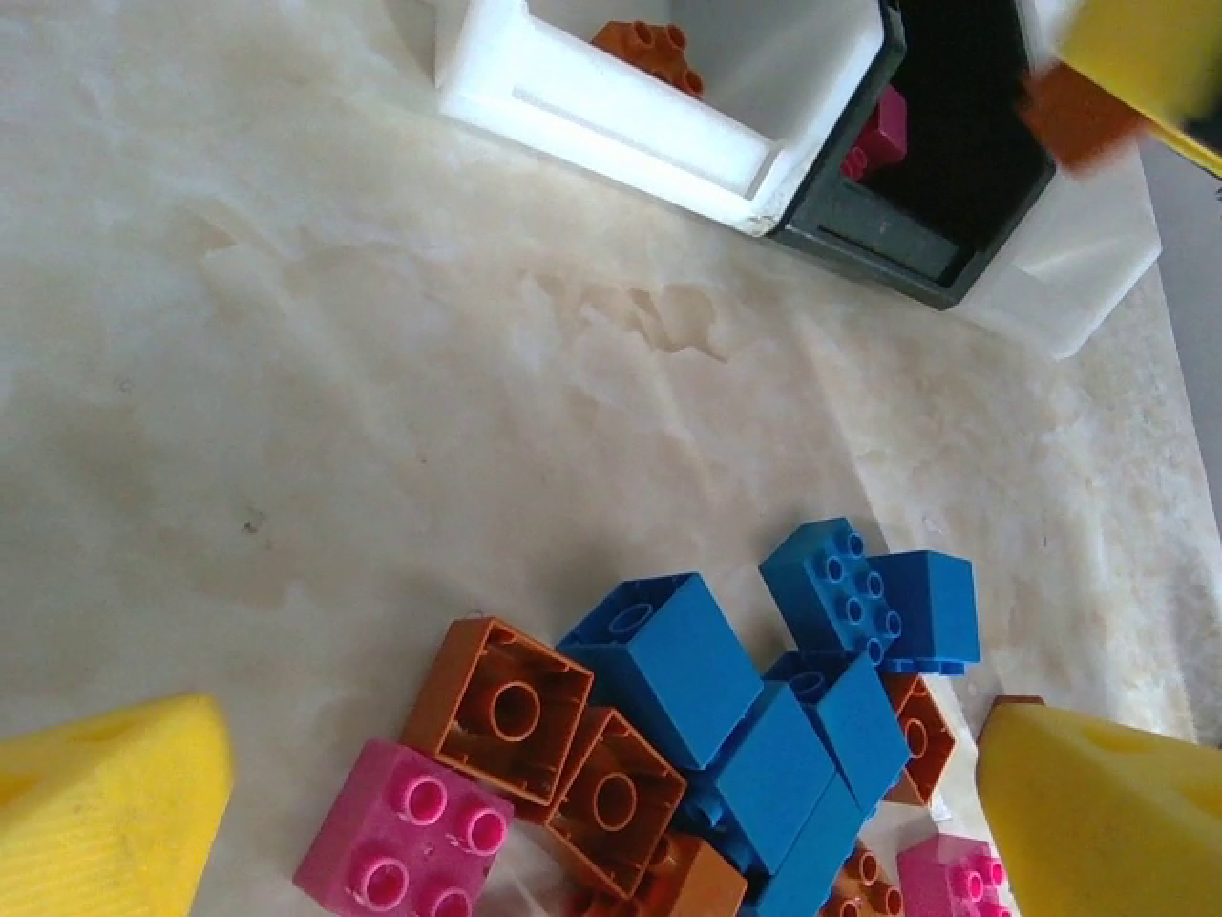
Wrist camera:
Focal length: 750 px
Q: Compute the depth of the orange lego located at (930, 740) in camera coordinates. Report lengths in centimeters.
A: 26.2
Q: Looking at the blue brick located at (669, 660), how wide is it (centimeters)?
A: 4.9
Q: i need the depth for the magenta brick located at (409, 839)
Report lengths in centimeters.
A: 15.0
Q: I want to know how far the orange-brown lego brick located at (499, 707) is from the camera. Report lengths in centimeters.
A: 17.4
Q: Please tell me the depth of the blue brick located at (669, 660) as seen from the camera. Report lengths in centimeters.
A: 18.5
